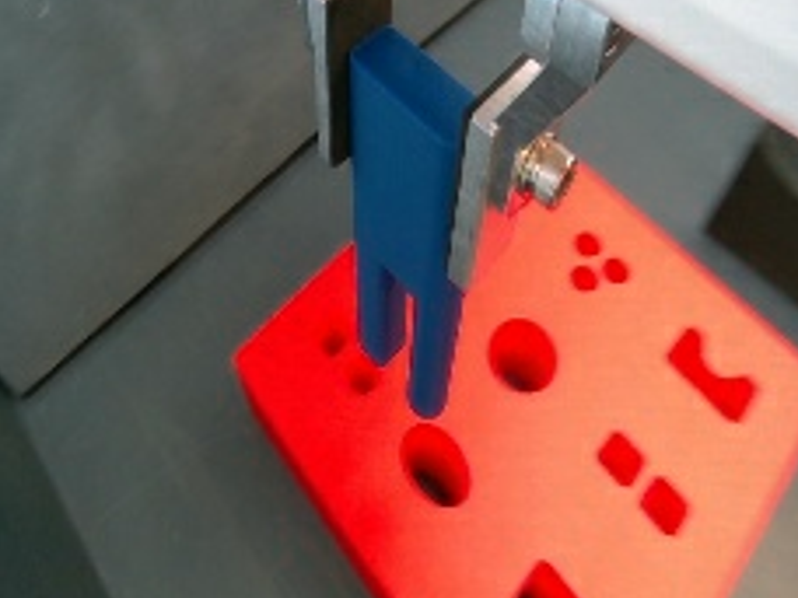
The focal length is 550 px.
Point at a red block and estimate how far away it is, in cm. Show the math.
Position in the image: (617, 438)
Edges: (369, 580), (762, 318)
Size in pixels = √((762 − 369)² + (580 − 318)²) = 472 px
Physical size ≈ 24.4 cm
Distance = focal length × physical size / size in pixels = 550 × 24.4 / 472 = 28.4 cm
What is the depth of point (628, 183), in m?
0.415
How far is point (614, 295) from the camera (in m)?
0.314
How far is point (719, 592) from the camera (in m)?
0.245
